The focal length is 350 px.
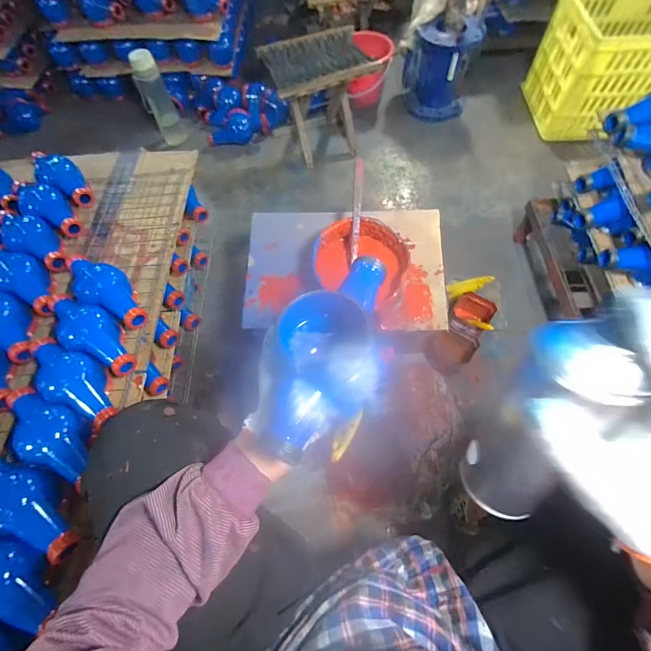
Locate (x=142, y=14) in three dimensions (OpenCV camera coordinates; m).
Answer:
(-0.597, -1.015, 1.138)

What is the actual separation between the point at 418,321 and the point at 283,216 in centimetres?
33.9

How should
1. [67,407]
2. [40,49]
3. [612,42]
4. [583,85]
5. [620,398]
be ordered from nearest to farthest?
1. [620,398]
2. [67,407]
3. [612,42]
4. [583,85]
5. [40,49]

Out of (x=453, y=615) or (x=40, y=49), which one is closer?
(x=453, y=615)

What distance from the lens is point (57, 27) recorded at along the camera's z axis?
1146mm

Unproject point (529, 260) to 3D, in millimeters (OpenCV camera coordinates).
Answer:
(562, -179, 962)

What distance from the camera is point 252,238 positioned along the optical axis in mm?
685

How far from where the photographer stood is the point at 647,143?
0.65 metres

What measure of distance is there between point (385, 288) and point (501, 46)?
3.881ft

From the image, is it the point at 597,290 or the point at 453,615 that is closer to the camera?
the point at 453,615

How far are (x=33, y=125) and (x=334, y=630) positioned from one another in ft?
5.48

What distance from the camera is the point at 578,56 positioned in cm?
98.1

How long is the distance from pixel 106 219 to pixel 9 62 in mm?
878

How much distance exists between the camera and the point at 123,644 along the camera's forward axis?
0.831 ft

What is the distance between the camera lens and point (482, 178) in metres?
1.16

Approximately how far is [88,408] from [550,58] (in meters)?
1.56

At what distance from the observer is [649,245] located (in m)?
0.61

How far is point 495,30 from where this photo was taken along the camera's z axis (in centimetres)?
118.9

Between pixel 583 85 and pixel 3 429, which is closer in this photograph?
pixel 3 429

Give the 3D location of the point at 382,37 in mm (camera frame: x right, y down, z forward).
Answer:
(192, -963, 1167)

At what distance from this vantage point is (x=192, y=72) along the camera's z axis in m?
1.25

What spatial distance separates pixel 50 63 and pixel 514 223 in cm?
170.2

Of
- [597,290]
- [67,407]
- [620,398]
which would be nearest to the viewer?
[620,398]
